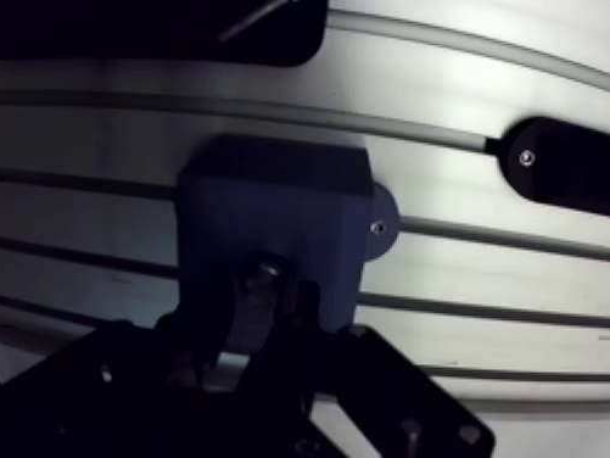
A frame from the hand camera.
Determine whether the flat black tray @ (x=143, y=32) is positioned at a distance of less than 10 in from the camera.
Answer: yes
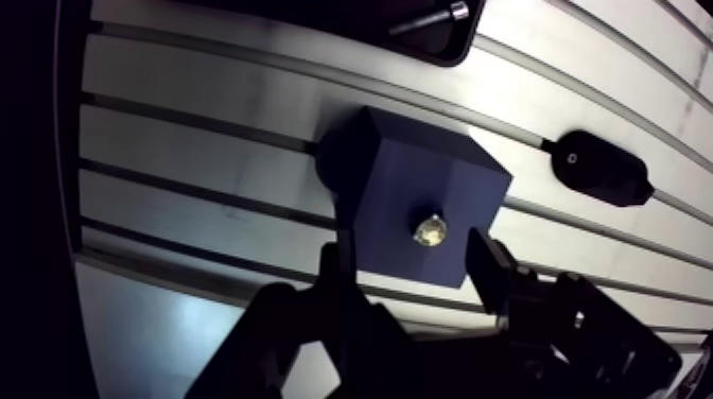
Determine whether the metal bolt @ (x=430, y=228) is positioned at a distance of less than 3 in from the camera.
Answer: no
